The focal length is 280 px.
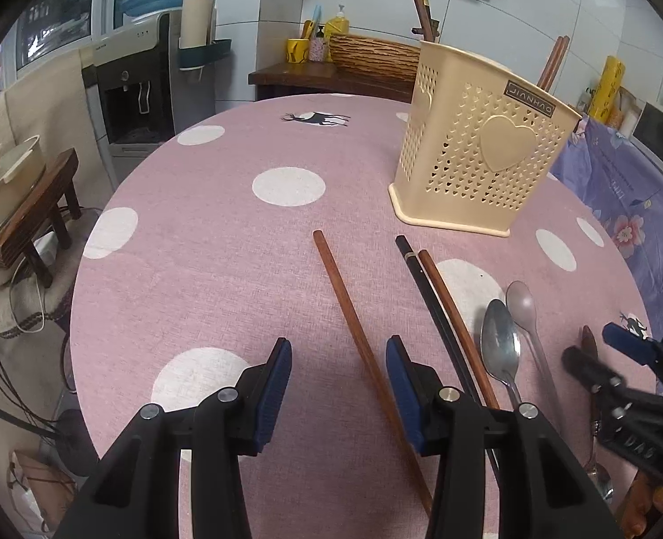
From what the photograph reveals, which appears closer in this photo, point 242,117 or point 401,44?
point 242,117

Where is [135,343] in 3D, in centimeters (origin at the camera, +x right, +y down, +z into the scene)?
(-12.4, 4.6, 13.6)

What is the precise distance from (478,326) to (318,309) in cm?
11.4

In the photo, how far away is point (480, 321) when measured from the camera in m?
0.175

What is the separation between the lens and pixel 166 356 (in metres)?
0.135

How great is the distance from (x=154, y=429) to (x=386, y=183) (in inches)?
10.97

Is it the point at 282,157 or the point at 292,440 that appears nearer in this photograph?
the point at 292,440

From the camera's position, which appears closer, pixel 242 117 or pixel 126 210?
pixel 126 210

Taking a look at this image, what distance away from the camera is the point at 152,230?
198 mm

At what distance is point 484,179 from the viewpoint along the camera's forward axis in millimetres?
194

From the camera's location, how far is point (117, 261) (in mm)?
173

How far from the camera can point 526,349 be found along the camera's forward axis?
0.162 meters

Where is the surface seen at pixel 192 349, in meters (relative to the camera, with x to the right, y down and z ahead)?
(-0.082, 0.047, 0.141)

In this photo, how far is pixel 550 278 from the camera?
21.4cm

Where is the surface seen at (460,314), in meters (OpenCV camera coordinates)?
(0.092, 0.032, 0.178)

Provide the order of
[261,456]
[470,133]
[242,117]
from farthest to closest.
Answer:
[242,117] → [470,133] → [261,456]

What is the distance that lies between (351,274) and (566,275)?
25.0 centimetres

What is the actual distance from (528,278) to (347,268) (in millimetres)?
176

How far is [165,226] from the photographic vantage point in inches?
7.96

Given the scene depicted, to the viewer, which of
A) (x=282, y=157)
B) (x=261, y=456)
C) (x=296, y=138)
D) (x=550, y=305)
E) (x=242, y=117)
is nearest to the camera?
(x=261, y=456)

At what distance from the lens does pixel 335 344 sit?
0.156 meters

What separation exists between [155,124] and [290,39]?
0.591 meters

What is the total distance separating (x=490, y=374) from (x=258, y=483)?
15.3 centimetres
